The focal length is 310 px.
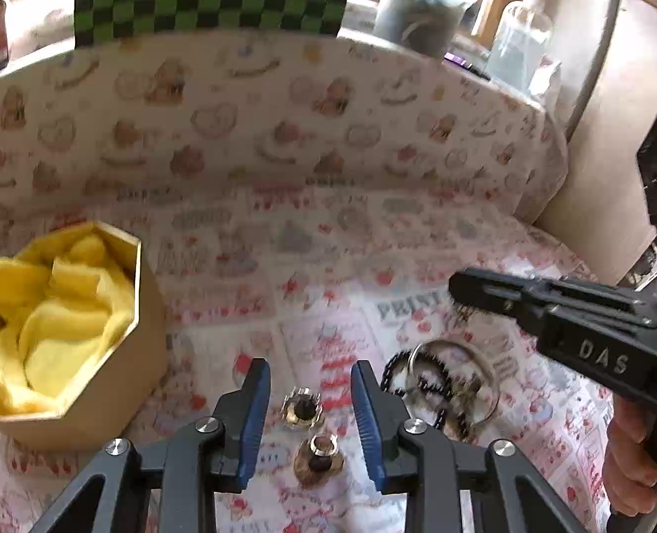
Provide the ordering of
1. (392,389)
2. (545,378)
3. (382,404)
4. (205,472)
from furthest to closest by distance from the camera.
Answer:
(545,378)
(392,389)
(382,404)
(205,472)

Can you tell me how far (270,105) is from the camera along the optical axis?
214 millimetres

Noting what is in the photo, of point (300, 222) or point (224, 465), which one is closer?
point (224, 465)

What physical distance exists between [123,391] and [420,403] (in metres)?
0.152

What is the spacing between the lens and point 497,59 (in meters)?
0.292

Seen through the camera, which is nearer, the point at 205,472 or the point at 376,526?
the point at 205,472

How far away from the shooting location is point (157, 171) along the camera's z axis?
21.7 centimetres

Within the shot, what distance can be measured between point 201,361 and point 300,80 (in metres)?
0.209

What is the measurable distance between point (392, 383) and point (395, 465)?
0.098 m

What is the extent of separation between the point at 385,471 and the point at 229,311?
0.128 meters

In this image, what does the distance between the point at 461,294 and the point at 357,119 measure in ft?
0.594

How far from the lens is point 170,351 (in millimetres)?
138

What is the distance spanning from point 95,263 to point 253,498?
14.9cm

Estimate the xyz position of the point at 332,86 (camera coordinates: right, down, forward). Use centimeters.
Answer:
(0.6, -14.7, 21.8)

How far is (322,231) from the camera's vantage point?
0.228 metres

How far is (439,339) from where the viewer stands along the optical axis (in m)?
0.184

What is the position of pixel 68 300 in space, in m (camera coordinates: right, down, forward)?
(-0.147, 0.017, 0.126)

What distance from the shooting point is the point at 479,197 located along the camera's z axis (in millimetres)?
356

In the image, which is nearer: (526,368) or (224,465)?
(224,465)

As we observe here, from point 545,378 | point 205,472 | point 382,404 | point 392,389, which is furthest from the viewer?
point 545,378

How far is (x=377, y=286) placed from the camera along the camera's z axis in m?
0.205

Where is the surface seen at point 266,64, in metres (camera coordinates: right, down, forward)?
(-0.042, -0.150, 0.186)

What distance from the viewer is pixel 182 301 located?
0.162 metres
